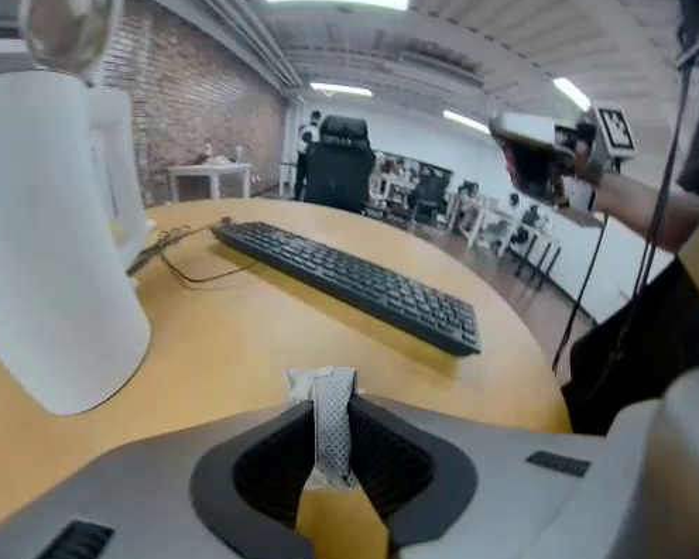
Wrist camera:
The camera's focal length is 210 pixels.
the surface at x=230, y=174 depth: 2.71 m.
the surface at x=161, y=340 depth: 0.15 m.
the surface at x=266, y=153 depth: 3.87 m.
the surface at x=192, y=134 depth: 1.71 m.
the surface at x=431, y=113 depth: 4.26 m.
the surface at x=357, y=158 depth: 1.43 m.
